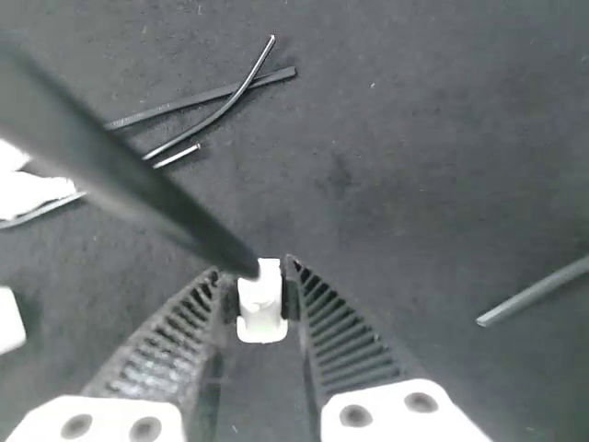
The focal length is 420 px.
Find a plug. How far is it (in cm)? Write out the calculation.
Pixel: (261, 312)
Opposite edges: (239, 300), (281, 300)
Size in the image = 281 - 239 = 42 px
Actual size ~ 1.2 cm
Distance from the camera = focal length * actual size / size in the image = 420 * 1.2 / 42 = 12.0 cm
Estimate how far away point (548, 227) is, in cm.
18.5
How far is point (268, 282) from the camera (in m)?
0.119
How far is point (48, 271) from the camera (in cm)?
21.4
